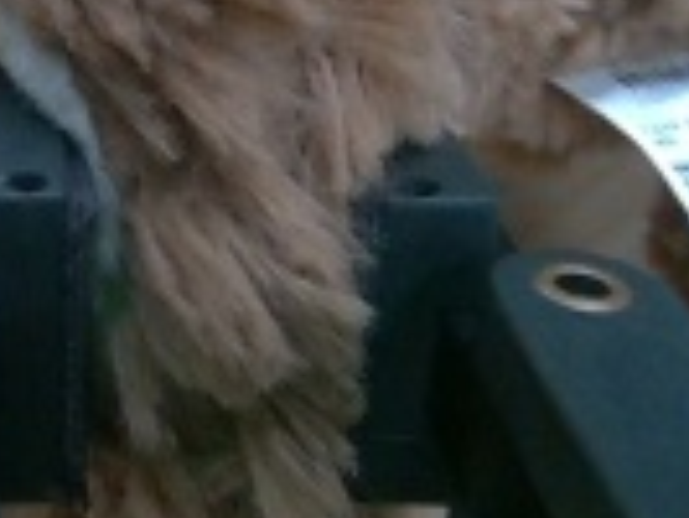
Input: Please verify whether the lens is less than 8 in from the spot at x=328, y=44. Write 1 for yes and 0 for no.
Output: 1
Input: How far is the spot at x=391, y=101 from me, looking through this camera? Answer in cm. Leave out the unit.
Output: 8.9
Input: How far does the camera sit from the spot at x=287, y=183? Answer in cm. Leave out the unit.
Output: 8.5
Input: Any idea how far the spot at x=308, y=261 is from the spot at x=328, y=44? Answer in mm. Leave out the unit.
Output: 17
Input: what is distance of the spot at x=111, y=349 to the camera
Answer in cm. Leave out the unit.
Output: 8.7
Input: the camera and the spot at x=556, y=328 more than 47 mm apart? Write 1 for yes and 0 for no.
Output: 1
